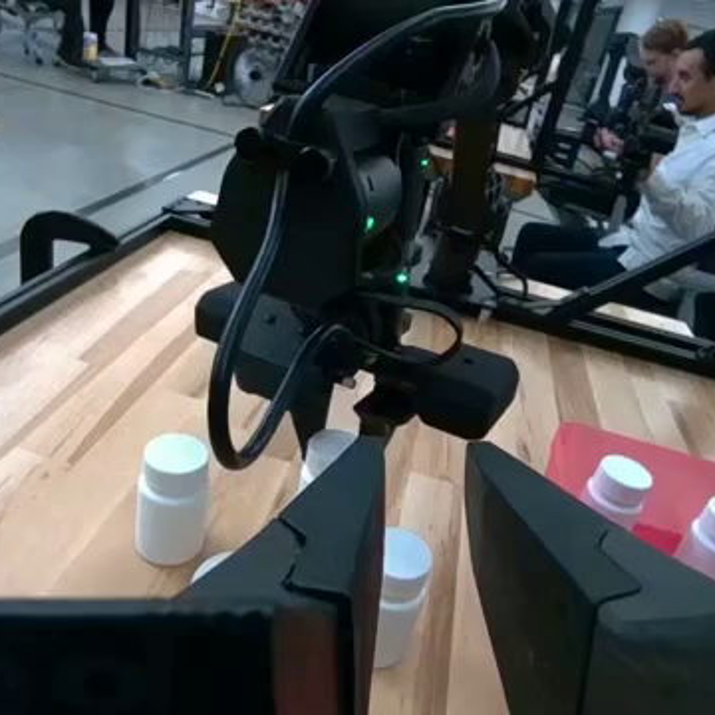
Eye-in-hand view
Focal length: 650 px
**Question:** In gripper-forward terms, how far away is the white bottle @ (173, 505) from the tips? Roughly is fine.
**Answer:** 0.21 m

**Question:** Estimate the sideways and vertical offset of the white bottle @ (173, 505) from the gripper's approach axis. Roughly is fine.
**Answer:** 0.12 m to the left, 0.14 m down

